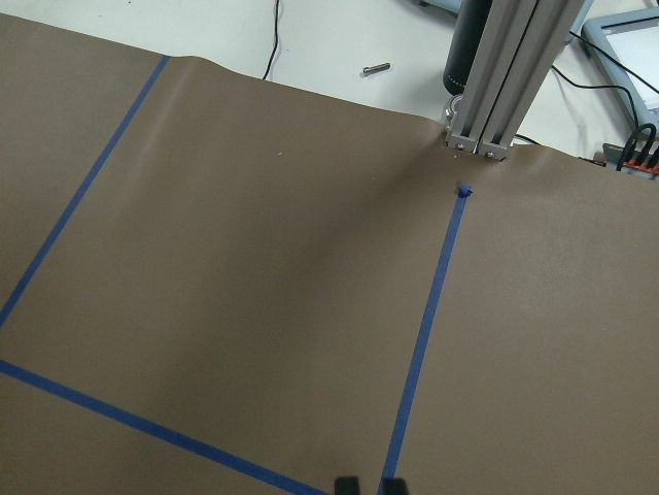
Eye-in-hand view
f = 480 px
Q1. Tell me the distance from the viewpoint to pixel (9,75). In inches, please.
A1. 23.7 in

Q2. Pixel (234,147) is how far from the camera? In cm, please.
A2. 54.3 cm

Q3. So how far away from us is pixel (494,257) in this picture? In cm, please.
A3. 47.7 cm

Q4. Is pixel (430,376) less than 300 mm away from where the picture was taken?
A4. No

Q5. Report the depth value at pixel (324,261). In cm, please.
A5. 48.2 cm

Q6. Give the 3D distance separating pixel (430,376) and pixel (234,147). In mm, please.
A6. 325 mm

